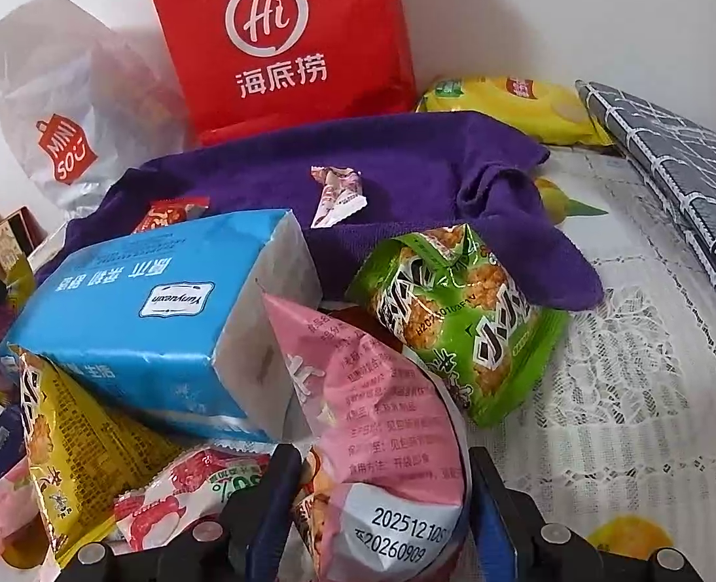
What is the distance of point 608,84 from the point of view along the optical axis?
364 millimetres

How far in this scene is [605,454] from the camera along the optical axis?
0.111m

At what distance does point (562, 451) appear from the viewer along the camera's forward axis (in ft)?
0.384

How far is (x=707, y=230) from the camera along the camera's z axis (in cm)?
15.9

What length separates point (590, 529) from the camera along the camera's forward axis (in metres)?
0.093

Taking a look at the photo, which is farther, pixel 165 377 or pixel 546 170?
pixel 546 170

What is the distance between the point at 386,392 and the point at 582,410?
0.282 feet

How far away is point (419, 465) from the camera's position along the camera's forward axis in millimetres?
84

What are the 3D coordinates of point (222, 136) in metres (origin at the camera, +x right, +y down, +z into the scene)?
(-0.145, -0.169, 0.394)

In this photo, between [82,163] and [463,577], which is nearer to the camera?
[463,577]

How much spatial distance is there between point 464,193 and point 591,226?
85mm

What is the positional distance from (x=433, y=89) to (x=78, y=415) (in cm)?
37.4

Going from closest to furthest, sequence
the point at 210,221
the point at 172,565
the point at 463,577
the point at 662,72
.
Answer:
the point at 172,565
the point at 463,577
the point at 210,221
the point at 662,72

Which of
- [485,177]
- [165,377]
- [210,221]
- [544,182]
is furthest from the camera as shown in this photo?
[544,182]

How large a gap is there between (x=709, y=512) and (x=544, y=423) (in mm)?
74

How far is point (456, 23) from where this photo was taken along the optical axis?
367 mm

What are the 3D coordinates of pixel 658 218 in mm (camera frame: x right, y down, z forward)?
(200, -58, 215)

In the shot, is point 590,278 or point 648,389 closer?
point 648,389

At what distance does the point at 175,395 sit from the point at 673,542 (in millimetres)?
173

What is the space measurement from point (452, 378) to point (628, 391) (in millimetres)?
75

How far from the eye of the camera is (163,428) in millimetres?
143

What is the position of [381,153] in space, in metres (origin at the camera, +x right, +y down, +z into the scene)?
(0.019, -0.120, 0.336)

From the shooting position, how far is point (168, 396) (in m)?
0.124
